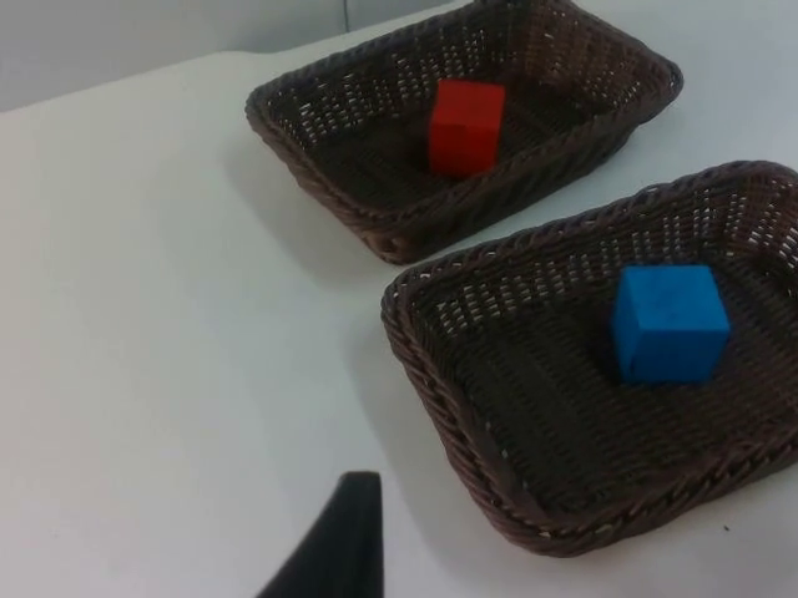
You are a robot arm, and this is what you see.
1. For this image, determine the depth of the blue cube seen at (x=671, y=327). (Unit: centimetres) Tell me briefly.
42 cm, roughly.
2. For this image, determine the depth of the red cube seen at (x=466, y=112). (Unit: centimetres) Tell me briefly.
55 cm, roughly.
3. Does the blue cube seen at (x=671, y=327) measure wider than 10 cm across?
nope
